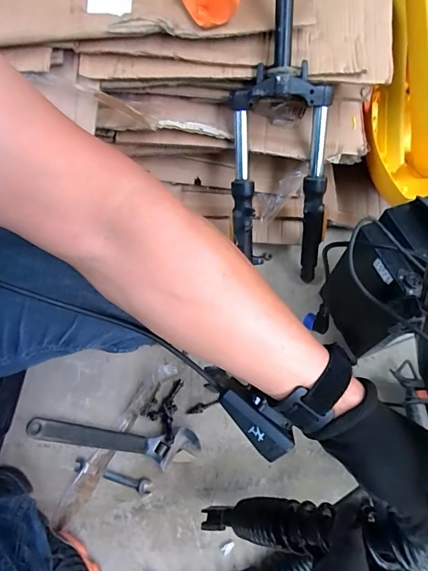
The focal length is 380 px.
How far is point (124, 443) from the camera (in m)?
0.644
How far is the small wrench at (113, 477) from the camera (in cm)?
63.2
